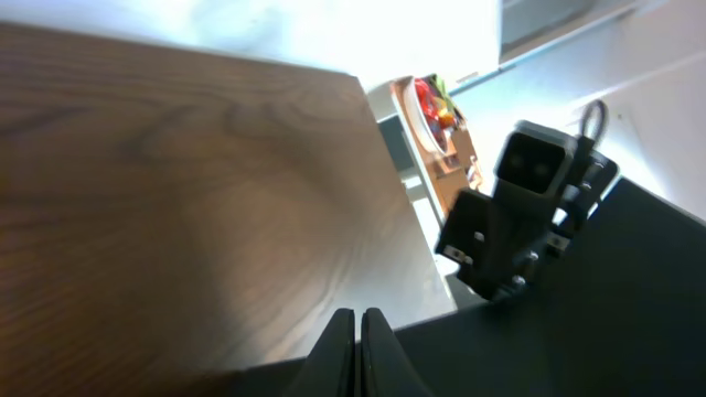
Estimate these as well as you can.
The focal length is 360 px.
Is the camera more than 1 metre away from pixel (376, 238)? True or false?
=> false
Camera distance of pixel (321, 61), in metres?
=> Roughly 0.68 metres.
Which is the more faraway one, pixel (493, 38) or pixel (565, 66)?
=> Pixel (565, 66), it's more distant.
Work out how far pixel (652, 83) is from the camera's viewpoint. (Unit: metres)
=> It's about 2.34 metres away.
